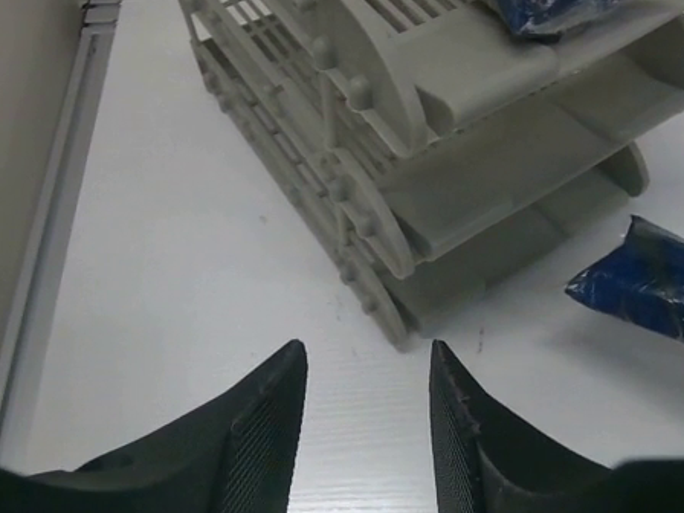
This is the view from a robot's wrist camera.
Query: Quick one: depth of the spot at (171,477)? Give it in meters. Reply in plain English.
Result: The z-distance from the camera to the spot at (171,477) is 0.066 meters.
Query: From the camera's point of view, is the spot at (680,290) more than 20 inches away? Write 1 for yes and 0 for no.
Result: 0
